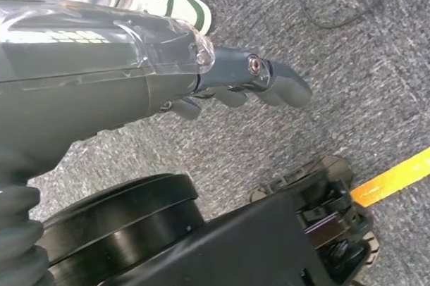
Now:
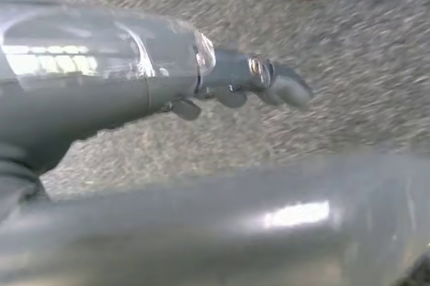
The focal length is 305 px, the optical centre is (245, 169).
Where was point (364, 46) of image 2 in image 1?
[284, 60]
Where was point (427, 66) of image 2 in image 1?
[338, 67]
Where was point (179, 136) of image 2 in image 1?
[135, 170]
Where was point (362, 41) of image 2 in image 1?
[281, 55]
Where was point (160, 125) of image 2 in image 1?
[115, 163]
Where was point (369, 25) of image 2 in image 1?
[283, 41]
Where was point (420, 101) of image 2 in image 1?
[339, 98]
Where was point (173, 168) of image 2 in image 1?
hidden
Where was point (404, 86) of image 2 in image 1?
[324, 87]
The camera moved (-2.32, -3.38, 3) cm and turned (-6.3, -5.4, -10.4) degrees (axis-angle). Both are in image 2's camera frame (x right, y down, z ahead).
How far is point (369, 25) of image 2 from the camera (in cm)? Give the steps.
Same point in image 1: (283, 41)
Lens distortion: small
Without the rotation = (283, 41) rotated by (6.3, 5.4, 10.4) degrees = (343, 9)
Parallax in x = 343 - 369 = -26 px
Pixels from centre = 343 - 245 = 98 px
Depth = (focal length * move right - pixels from centre * move ahead) / parallax = (305 * (-2.32) - 98 * 3) / (-26) = (-707.6 - 294) / (-26) = -1001.6 / (-26) = 38.5 cm
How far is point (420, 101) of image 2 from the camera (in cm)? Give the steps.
Same point in image 1: (339, 98)
Lens distortion: small
Without the rotation = (339, 98) rotated by (6.3, 5.4, 10.4) degrees = (390, 81)
Parallax in x = 390 - 420 = -30 px
Pixels from centre = 390 - 245 = 145 px
Depth = (focal length * move right - pixels from centre * move ahead) / parallax = (305 * (-2.32) - 145 * 3) / (-30) = (-707.6 - 435) / (-30) = -1142.6 / (-30) = 38.1 cm
